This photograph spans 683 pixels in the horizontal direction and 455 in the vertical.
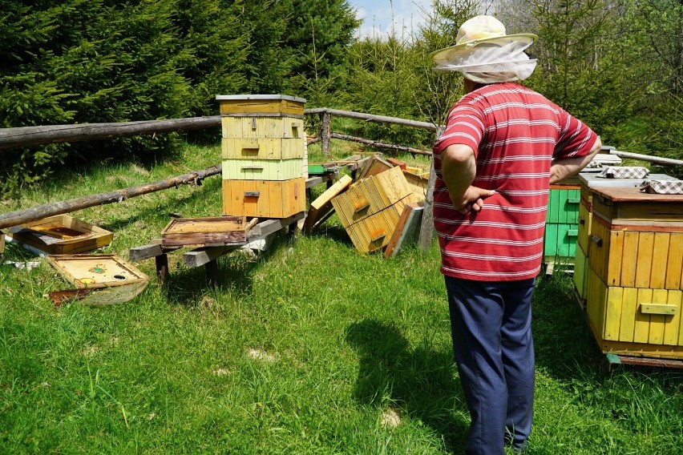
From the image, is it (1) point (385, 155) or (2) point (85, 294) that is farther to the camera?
(1) point (385, 155)

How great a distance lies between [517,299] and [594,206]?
1.34 metres

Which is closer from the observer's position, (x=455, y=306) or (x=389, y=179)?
(x=455, y=306)

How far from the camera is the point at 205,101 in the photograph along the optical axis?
10031mm

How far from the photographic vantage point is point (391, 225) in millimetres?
5645

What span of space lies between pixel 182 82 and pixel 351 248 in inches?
177

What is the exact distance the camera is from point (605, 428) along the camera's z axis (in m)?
2.81

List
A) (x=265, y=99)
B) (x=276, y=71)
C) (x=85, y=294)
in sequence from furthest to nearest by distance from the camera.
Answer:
(x=276, y=71), (x=265, y=99), (x=85, y=294)

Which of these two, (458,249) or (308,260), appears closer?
(458,249)

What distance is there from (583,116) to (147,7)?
8724 millimetres

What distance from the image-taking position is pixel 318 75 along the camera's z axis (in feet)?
51.4

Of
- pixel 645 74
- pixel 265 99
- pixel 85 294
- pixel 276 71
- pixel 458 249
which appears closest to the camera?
pixel 458 249

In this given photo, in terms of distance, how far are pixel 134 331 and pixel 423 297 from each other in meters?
2.38

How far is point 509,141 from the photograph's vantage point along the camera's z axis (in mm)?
2211

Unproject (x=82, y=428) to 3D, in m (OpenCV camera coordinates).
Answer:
(-1.33, 1.03, 2.60)

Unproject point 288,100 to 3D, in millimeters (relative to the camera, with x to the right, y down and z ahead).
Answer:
(-499, -1207, 4812)

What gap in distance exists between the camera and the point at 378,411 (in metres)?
2.91

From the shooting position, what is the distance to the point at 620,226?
2865 mm

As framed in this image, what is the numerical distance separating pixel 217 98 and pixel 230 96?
12 cm

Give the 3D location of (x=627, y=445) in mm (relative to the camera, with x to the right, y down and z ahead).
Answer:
(1509, 1153, 2676)

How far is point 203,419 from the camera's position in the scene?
2754mm

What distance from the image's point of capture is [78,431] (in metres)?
2.57

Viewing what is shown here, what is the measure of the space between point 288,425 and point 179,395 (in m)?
0.67
